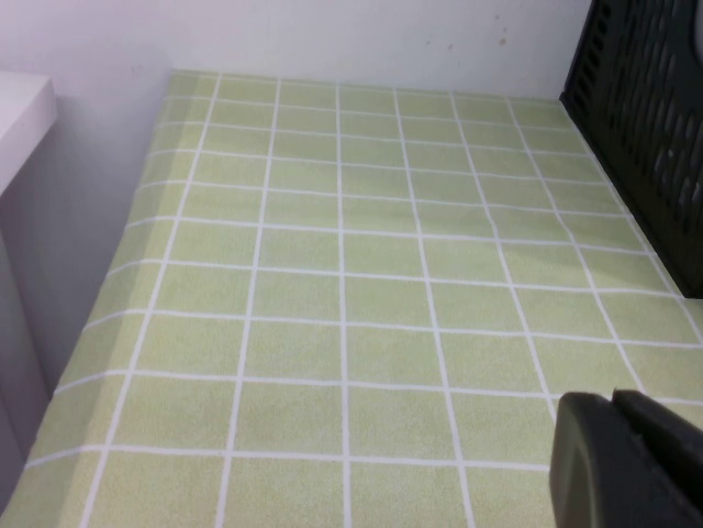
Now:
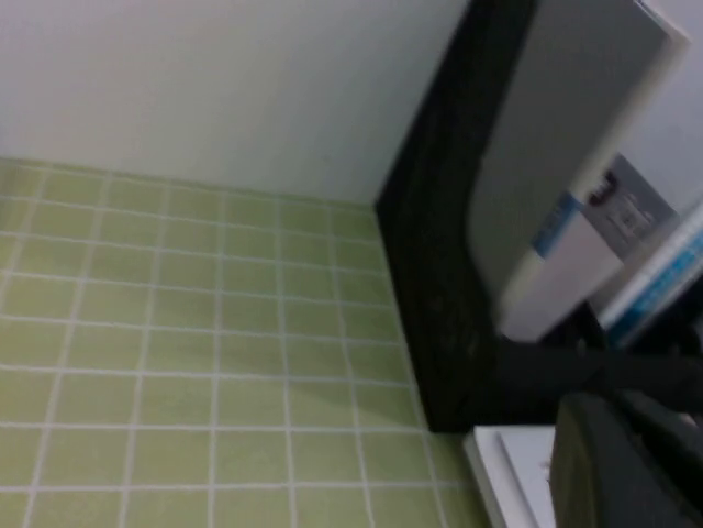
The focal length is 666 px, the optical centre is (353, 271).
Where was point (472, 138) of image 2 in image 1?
out of view
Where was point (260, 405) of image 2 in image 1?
[475, 262]
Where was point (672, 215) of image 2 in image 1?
out of view
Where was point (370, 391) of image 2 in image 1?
[599, 255]
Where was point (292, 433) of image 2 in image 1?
[517, 290]
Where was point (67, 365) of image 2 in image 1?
[265, 223]
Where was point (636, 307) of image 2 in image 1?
out of view
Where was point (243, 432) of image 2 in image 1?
[461, 285]
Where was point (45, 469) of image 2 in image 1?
[255, 305]
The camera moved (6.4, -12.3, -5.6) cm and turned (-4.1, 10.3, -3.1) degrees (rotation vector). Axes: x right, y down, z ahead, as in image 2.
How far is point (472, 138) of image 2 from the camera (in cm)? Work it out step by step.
Same point in image 1: out of view, so can't triangulate
Estimated depth ~ 48.3 cm
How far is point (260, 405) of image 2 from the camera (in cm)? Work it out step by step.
Same point in image 1: (475, 262)
Lens distortion: small
With the camera's turn undone = (475, 262) rotated by (4.1, -10.3, 3.1) degrees = (356, 218)
Disparity in y = 218 - 405 = -187 px
Pixels from centre = 218 - 271 = -53 px
Depth = (focal length * move down - pixels from centre * move ahead) / disparity = (666 * (-12.3) - (-53) * (-5.6)) / (-187) = (-8191.8 - 296.8) / (-187) = -8488.6 / (-187) = 45.4 cm
